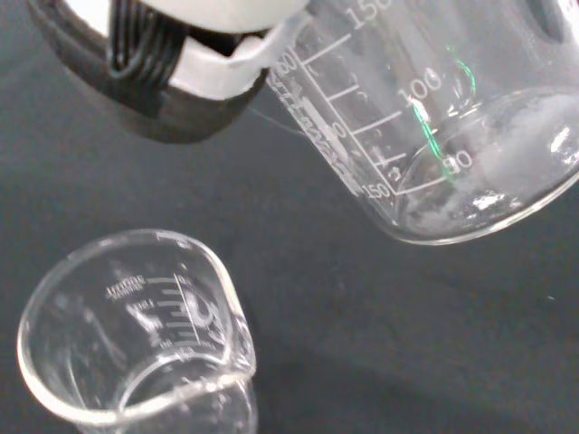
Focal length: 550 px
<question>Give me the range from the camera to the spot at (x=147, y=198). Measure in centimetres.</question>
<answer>35.0 cm.</answer>
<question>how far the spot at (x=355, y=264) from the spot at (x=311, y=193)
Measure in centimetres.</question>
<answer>6.1 cm.</answer>
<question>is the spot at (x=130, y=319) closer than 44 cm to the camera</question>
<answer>Yep.</answer>
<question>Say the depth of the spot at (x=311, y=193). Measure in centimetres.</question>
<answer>34.6 cm.</answer>
